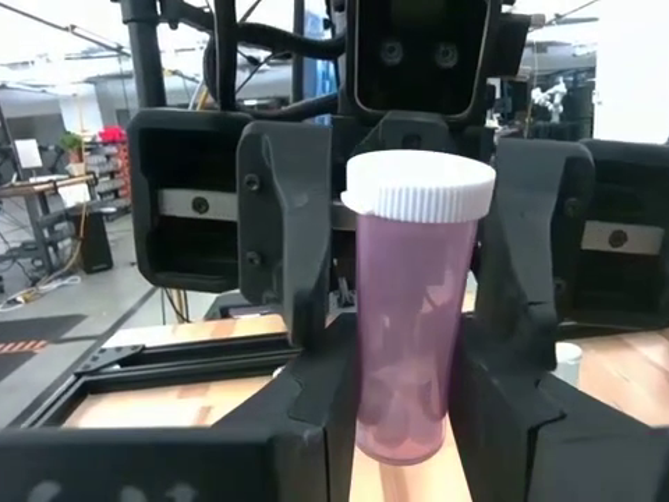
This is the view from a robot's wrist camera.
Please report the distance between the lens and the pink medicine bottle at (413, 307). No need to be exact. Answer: Approx. 8 cm
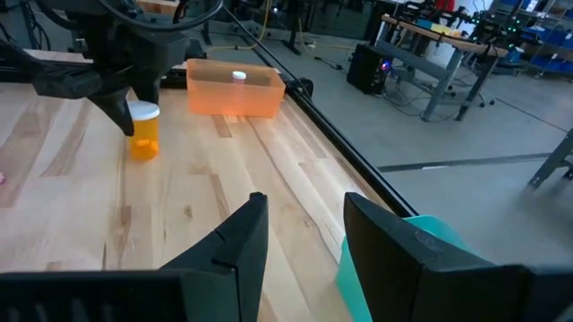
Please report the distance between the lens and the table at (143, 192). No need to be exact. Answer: Approx. 35 cm
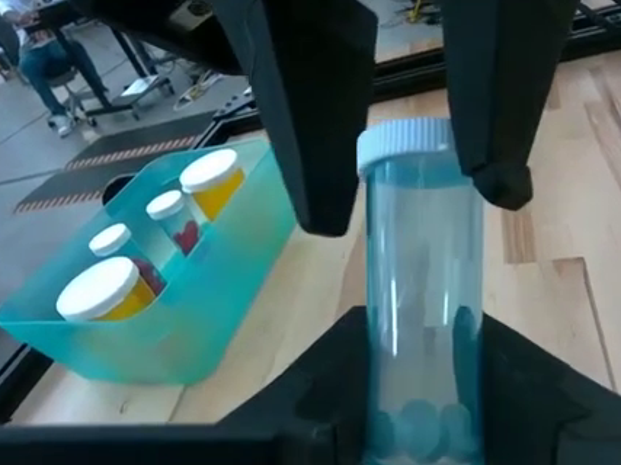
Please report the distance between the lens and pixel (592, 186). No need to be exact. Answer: Approx. 28 cm
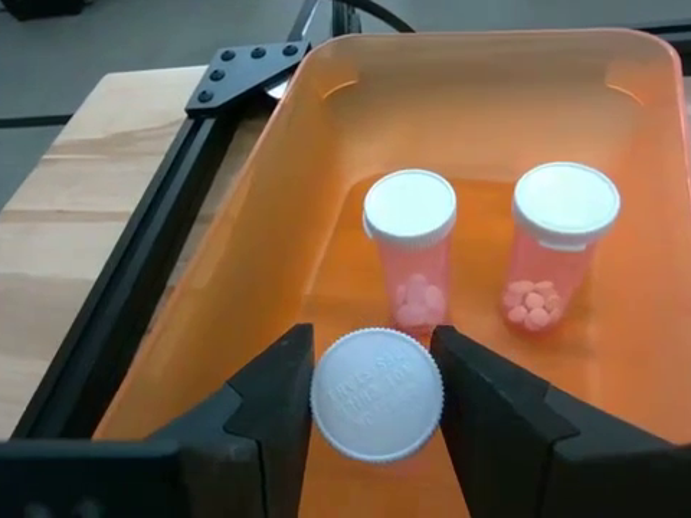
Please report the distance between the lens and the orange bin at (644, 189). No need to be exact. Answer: Approx. 15 cm
